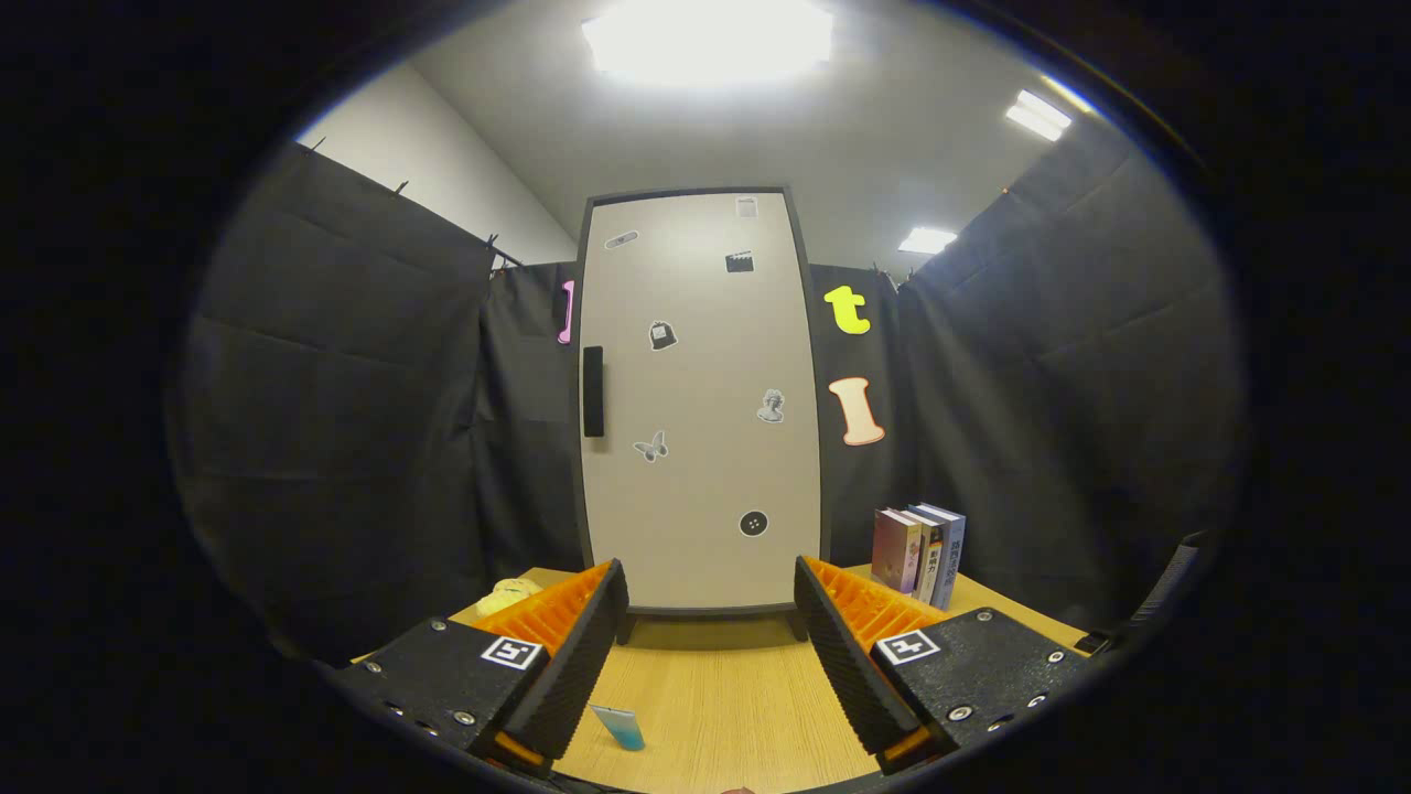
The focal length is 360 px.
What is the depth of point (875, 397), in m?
1.341
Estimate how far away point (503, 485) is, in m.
1.083
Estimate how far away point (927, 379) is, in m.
1.230
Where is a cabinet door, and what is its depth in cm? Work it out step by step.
Pixel: (700, 403)
Opposite edges: (579, 408), (816, 398)
Span in the image = √((816 - 579)² + (408 - 398)²) = 237 px
Physical span ≈ 33.3 cm
Distance from the camera = focal length · physical span / span in the image = 360 · 33.3 / 237 = 50.6 cm
